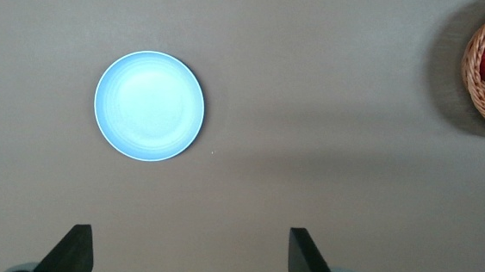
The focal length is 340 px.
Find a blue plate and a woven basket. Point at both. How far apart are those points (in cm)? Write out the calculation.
Blue plate: at (149, 99), depth ≈ 61.2 cm
Woven basket: at (472, 57), depth ≈ 53.7 cm
Offset across the image ≈ 54.1 cm
Depth offset = 61.2 - 53.7 = 7.5 cm
Distance = √(offset across the image² + depth offset²) = √(54.1² + 7.5²) = 54.6 cm
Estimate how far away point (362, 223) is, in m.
0.639
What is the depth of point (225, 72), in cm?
60.7
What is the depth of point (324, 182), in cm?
63.0
